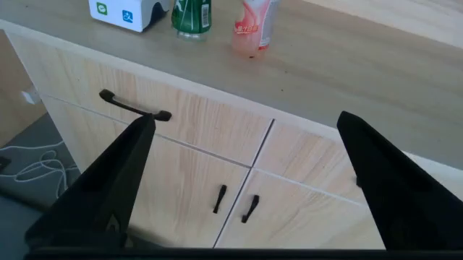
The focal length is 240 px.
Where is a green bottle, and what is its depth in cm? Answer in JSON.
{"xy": [192, 22], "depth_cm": 38.4}
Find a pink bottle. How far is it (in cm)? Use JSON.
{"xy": [255, 22], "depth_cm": 35.9}
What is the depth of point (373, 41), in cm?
56.0
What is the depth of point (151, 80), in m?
0.357
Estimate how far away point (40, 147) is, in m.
1.308
